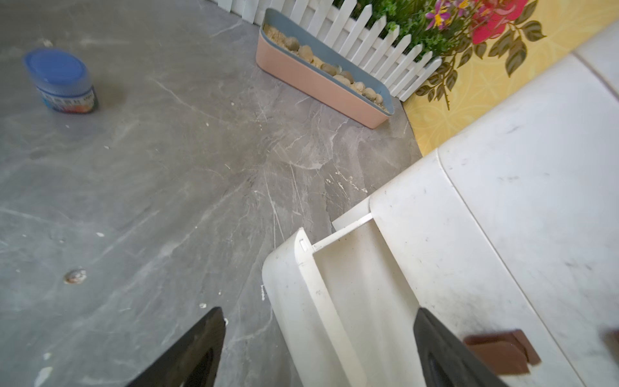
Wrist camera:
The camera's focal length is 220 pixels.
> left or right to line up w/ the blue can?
It's left for the blue can.
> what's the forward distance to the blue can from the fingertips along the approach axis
Close to 12.4 cm.
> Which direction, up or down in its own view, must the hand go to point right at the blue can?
Go up.
